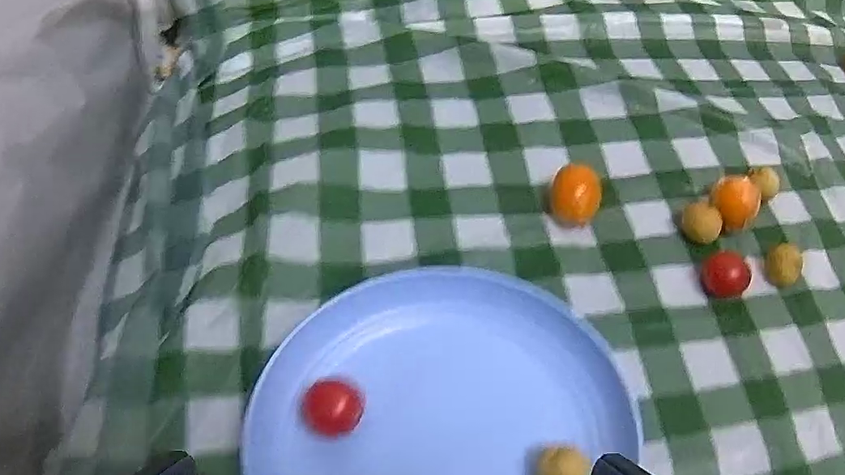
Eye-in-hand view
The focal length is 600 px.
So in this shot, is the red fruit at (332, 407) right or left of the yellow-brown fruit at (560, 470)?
Left.
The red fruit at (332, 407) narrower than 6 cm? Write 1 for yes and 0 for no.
1
